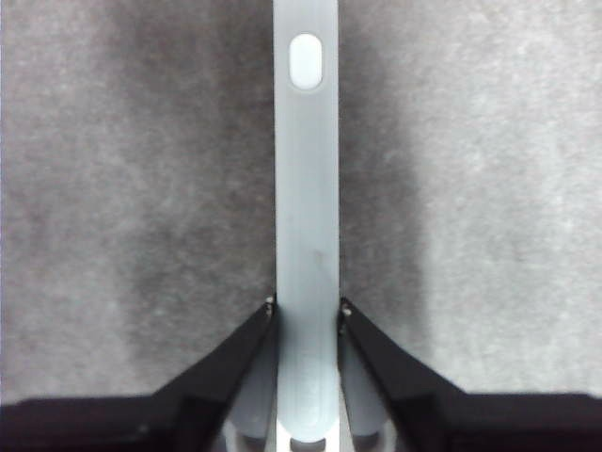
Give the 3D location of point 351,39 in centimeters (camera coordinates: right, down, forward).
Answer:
(1.5, -6.5, 14.9)

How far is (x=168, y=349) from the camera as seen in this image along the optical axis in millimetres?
134

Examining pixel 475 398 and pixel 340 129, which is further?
pixel 340 129

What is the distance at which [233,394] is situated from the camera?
0.082m

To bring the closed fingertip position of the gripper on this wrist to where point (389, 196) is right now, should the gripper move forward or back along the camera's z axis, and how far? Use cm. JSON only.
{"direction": "forward", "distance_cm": 2.3}

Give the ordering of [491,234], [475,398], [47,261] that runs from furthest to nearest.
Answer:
[491,234] > [47,261] > [475,398]

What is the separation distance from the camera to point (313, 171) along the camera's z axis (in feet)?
0.376

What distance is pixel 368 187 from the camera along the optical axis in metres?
0.145

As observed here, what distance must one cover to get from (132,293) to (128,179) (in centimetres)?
3.6

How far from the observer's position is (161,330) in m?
0.134

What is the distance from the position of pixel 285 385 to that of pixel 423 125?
9.7 cm

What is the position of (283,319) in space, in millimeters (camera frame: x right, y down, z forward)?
(-7, 26, 117)

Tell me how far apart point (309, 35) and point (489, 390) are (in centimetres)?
12.8

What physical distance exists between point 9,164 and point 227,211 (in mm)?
67

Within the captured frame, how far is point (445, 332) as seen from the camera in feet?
0.481

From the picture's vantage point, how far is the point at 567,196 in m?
0.156

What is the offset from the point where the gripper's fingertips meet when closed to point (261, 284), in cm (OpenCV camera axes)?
(-1.6, -1.1, 1.6)

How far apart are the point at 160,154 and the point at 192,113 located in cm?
1.7

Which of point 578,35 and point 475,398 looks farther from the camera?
point 578,35

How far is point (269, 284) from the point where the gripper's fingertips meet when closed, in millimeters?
24

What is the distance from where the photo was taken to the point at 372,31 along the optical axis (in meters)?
0.150

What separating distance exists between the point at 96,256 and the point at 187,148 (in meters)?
0.044

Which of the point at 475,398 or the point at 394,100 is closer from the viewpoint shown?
the point at 475,398

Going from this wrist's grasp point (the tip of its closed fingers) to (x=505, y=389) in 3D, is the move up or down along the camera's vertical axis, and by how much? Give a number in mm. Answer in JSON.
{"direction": "down", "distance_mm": 27}

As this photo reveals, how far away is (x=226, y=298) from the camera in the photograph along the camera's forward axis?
0.452 feet

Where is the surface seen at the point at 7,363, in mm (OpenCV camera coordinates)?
(-90, 41, 127)

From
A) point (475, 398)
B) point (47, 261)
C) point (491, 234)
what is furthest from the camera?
point (491, 234)
